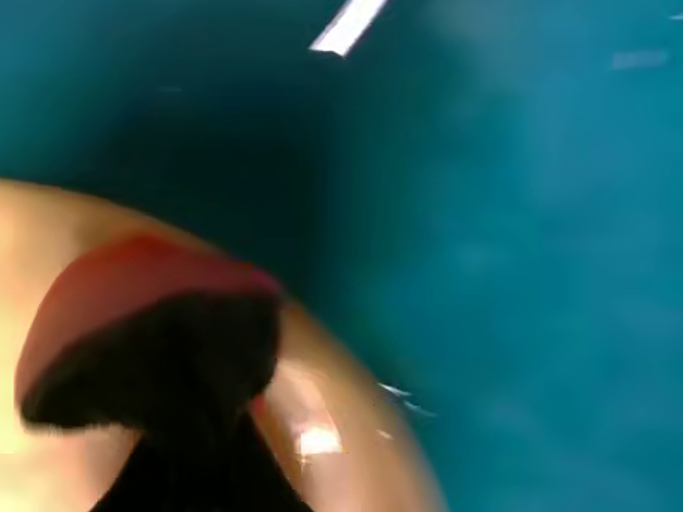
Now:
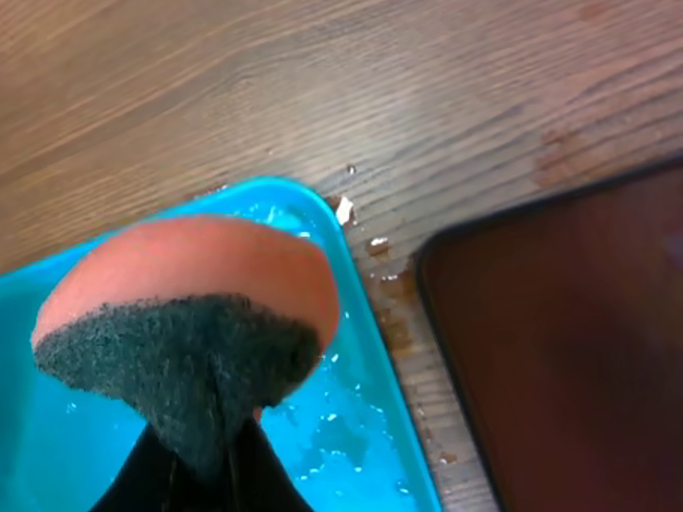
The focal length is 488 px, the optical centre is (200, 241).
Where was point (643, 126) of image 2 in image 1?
out of view
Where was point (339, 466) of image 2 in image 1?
out of view
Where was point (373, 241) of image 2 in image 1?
out of view
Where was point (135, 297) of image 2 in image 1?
moved
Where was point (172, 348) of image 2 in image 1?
moved
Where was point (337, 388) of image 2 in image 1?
out of view
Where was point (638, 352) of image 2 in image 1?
out of view
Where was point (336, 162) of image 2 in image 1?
out of view
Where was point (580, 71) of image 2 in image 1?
out of view
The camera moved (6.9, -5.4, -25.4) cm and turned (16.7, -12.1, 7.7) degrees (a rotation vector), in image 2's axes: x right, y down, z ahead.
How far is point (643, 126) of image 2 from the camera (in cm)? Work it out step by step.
In image 1: out of view, so can't triangulate
Depth by eye ≈ 26.4 cm
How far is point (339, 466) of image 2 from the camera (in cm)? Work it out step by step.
In image 1: out of view, so can't triangulate
Depth by eye ≈ 30.9 cm
